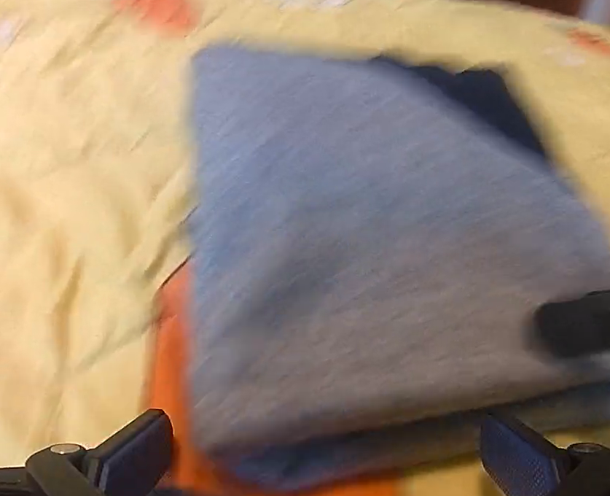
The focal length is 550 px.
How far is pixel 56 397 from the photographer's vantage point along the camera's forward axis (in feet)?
0.517

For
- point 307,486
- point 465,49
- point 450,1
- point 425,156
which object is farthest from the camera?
point 450,1

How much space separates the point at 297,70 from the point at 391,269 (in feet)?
0.383

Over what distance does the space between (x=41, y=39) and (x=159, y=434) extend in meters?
0.394

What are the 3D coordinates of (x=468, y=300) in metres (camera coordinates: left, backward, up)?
(-0.057, -0.185, -0.018)

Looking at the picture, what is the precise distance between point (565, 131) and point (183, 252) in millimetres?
305

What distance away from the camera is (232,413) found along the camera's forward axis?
0.134 meters

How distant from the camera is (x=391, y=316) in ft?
0.570

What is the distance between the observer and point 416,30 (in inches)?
20.20

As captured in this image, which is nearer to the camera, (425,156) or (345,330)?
(345,330)

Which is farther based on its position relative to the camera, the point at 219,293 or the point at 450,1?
the point at 450,1

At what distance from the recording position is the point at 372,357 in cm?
15.6

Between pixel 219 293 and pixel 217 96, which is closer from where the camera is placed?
pixel 219 293

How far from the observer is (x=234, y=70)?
243 mm

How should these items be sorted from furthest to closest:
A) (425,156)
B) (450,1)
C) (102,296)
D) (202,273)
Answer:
1. (450,1)
2. (425,156)
3. (102,296)
4. (202,273)

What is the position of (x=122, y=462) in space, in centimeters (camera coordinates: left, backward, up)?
(3.9, -10.4, -4.4)

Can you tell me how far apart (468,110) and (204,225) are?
0.158 meters

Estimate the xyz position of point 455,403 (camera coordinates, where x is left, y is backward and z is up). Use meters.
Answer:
(-0.043, -0.147, -0.044)

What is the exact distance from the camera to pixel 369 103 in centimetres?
24.2

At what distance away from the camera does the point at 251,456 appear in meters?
0.137

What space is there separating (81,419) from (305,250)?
0.296 feet

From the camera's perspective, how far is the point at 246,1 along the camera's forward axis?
53.7 centimetres

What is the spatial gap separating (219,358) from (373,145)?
0.370 ft
